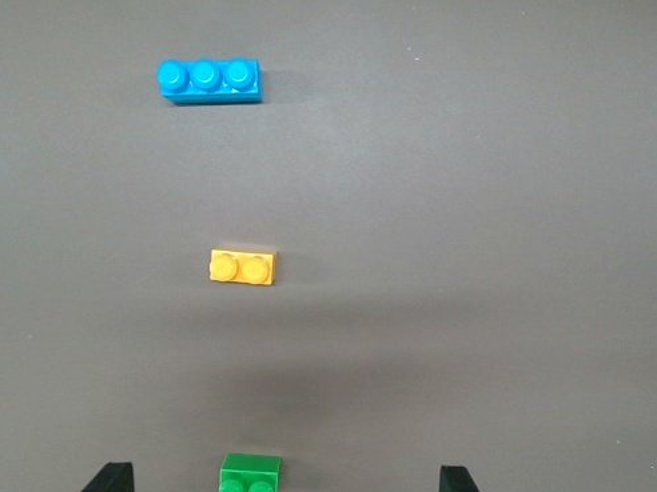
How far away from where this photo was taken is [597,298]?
567 mm

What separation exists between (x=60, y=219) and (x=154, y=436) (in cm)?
26.4

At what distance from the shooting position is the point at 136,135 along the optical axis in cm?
54.7

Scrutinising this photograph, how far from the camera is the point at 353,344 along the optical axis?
0.569 meters

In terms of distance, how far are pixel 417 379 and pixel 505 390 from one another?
101 millimetres

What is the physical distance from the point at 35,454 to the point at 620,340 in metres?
0.679

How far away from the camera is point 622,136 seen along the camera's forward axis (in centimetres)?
55.3

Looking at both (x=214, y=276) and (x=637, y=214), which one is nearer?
(x=214, y=276)

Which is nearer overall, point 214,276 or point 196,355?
point 214,276

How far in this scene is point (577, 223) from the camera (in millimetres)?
560

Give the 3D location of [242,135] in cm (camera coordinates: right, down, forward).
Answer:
(-9.0, -11.5, 54.8)

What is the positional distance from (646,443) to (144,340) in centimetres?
58.5

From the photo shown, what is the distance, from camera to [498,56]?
0.544m

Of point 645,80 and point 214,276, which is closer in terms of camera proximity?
point 214,276

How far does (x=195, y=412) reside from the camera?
0.574 metres

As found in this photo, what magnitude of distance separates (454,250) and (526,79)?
19.0cm

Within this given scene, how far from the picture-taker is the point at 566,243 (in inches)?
22.12

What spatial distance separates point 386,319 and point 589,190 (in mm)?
256

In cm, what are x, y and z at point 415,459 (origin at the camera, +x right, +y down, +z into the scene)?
(10.1, 24.7, 58.1)

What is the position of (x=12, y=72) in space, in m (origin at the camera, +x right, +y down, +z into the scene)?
(-0.326, -0.179, 0.539)

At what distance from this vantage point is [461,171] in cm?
55.4
